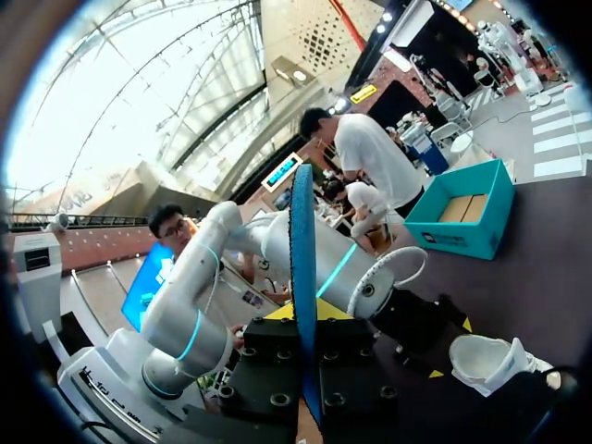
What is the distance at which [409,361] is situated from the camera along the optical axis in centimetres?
36.8

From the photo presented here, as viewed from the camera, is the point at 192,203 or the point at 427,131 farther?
the point at 192,203

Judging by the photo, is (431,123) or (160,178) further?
(160,178)

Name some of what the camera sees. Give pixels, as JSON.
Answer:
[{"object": "insole", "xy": [300, 251]}, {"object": "shoe", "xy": [496, 362]}]

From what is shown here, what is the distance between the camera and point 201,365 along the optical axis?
0.817 feet

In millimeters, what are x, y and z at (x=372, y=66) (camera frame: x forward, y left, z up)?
(4449, -2031, 5236)

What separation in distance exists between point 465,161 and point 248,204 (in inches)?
293.98

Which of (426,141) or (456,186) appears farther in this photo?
(426,141)

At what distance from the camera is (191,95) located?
3617 mm

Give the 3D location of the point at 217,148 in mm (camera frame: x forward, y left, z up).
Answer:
(5821, 3178, 2742)

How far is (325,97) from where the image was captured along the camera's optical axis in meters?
5.63

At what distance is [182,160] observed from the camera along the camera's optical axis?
5.02 m

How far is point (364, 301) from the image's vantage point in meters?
0.23

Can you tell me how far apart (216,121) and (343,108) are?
4.22 meters

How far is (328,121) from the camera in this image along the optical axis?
1153 millimetres

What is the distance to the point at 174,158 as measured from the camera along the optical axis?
470.7 cm

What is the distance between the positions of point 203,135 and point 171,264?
5518 mm

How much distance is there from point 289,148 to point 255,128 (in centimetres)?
165.4
